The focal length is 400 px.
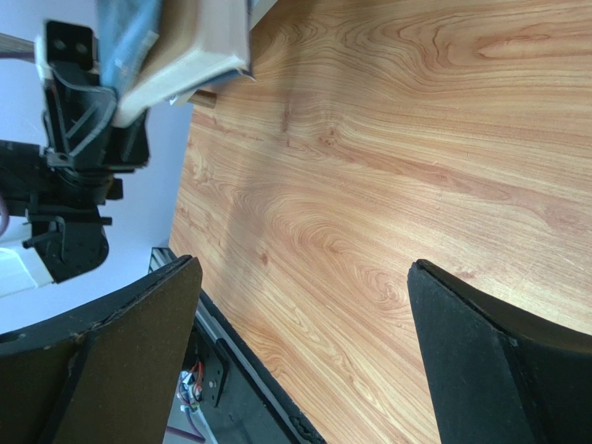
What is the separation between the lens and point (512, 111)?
25.3 centimetres

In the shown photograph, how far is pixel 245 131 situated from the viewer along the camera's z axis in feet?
1.808

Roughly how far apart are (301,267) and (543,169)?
0.253 metres

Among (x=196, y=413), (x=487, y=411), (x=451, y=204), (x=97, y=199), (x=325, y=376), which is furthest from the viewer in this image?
(x=196, y=413)

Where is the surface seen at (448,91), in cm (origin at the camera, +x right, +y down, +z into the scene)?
(11.4, -9.7, 29.3)

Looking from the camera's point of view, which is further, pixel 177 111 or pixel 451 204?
pixel 177 111

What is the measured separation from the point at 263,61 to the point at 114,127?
0.277 metres

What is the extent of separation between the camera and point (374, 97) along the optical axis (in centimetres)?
35.5

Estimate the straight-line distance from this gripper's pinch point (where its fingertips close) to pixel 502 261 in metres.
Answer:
0.167

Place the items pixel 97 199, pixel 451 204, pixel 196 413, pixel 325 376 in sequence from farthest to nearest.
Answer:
pixel 196 413
pixel 97 199
pixel 325 376
pixel 451 204

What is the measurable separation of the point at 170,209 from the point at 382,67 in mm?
598

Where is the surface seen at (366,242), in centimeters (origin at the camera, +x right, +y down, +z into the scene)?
(6.3, 1.8, 35.1)

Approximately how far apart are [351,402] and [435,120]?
25.1 centimetres

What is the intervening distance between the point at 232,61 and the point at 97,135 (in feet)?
0.449

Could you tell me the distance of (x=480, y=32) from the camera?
10.80 inches

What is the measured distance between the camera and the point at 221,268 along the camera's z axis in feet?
1.931

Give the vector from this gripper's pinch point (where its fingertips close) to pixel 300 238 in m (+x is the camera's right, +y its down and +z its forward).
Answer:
(0.004, 0.002, 0.281)

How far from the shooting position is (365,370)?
341 millimetres

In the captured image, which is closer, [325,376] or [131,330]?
[131,330]

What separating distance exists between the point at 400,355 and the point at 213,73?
0.809ft

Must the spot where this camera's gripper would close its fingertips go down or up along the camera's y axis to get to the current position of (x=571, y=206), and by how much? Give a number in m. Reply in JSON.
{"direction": "up", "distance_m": 0.026}

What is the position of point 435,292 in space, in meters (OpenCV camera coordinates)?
(0.041, 0.021, 0.117)

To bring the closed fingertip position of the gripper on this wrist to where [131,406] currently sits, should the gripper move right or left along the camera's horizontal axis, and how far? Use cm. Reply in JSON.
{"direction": "left", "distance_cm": 4.1}

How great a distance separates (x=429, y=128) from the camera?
30.5 cm

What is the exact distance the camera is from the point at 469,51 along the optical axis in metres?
0.281

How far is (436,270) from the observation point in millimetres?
125

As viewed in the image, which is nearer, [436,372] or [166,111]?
[436,372]
